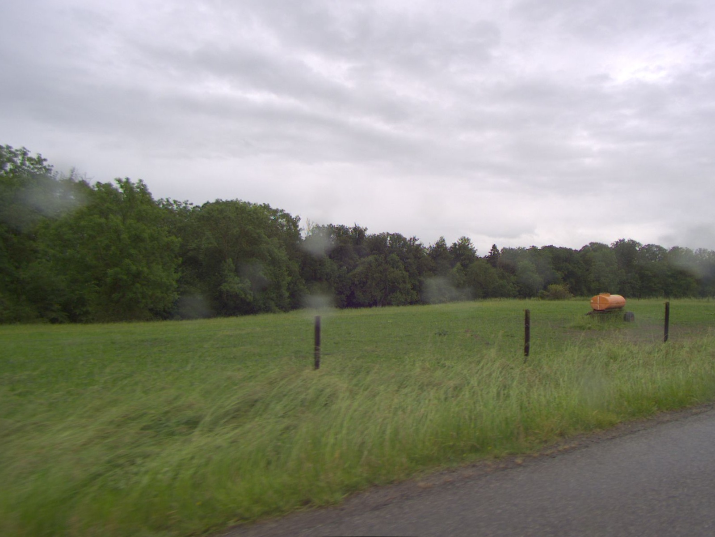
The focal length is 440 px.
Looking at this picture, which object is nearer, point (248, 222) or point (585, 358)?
point (585, 358)

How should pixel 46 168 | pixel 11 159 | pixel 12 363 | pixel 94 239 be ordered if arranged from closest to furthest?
pixel 12 363 < pixel 94 239 < pixel 11 159 < pixel 46 168

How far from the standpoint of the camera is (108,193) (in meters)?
37.9

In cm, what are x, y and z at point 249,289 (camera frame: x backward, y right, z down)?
(-6353, -1546, 285)

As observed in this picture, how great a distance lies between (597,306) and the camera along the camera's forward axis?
828 inches

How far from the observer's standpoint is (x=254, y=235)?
67.3 metres

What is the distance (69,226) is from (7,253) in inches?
645

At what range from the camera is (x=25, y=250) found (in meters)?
47.5

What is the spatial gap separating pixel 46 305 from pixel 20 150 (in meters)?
18.4

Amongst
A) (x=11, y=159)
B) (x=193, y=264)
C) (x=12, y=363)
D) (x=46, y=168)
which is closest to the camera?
(x=12, y=363)

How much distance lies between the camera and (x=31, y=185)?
1852 inches

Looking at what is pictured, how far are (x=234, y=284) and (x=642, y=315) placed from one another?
1939 inches

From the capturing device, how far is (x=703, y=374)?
22.5 ft

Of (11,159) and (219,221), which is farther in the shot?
(219,221)

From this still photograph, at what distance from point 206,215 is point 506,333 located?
57003 mm

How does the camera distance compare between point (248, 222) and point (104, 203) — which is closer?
point (104, 203)

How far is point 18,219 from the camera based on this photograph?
47.5 meters

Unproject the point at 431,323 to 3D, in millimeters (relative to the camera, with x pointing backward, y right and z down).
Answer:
(-19967, 3379, 2416)

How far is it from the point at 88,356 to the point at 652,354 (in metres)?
13.3

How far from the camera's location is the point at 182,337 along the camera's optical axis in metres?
15.9

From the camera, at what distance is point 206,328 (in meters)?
20.2

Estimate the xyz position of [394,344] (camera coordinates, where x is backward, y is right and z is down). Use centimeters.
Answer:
(-1328, 113, 221)

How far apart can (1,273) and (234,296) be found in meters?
31.9
